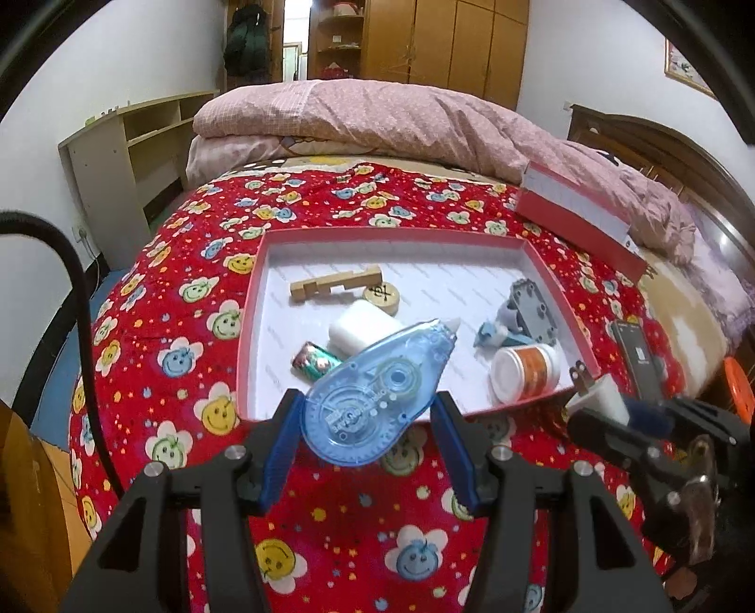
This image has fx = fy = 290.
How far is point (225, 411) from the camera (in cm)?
17.8
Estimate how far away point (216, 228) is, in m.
0.328
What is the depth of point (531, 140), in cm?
60.0
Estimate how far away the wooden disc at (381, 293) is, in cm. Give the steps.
Real size ≈ 2.8 cm
Endpoints: (370, 286), (399, 304)
Size in pixels = √((399 - 370)² + (304 - 286)²) = 34 px
Depth = focal length × real size / size in pixels = 290 × 2.8 / 34 = 23.9 cm
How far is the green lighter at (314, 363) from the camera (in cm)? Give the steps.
Real size ≈ 2.4 cm
Endpoints: (305, 377), (325, 349)
Size in pixels = √((325 - 305)² + (377 - 349)²) = 34 px
Depth = focal length × real size / size in pixels = 290 × 2.4 / 34 = 20.5 cm
